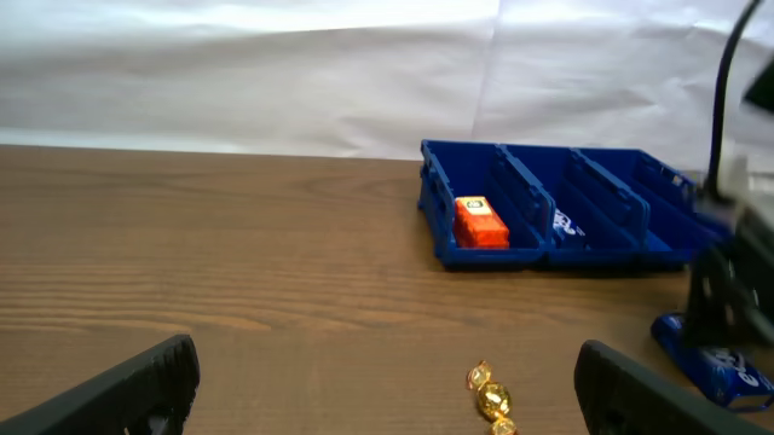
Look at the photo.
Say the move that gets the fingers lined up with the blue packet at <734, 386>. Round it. Right 10 inches, down 6 inches
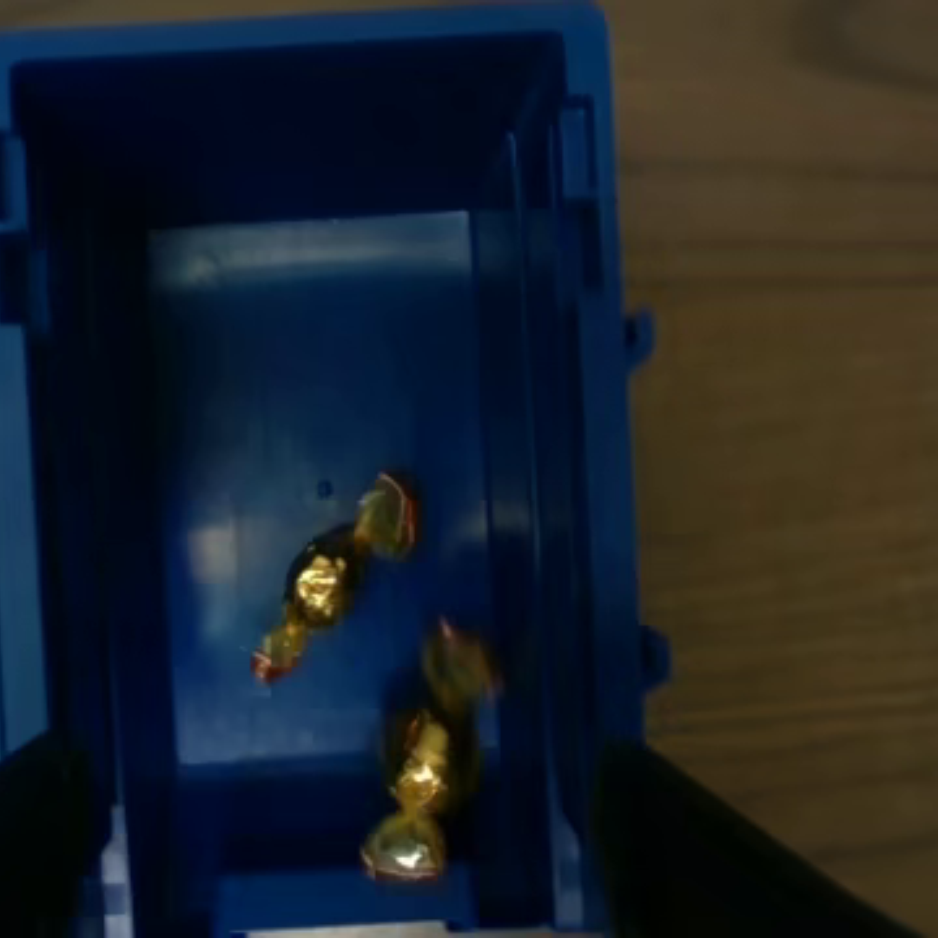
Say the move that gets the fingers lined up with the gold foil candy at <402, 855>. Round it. Right 0 inches, down 3 inches
